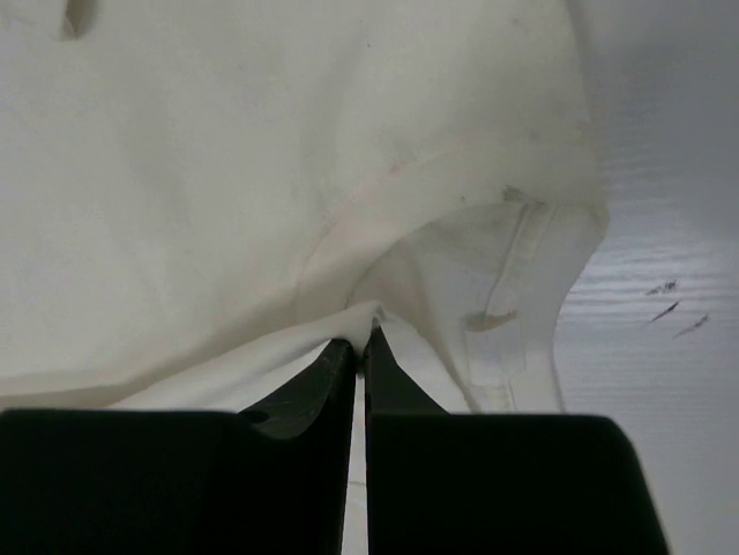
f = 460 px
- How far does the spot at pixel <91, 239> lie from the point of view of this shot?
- That's 19.8 cm.
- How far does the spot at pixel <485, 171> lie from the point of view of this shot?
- That's 16.5 cm.
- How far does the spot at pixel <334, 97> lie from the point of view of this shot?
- That's 16.0 cm.
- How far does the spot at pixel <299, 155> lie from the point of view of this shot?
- That's 17.0 cm.
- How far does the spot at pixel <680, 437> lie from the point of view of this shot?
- That's 20.6 cm.
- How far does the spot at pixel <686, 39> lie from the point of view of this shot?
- That's 13.9 cm.
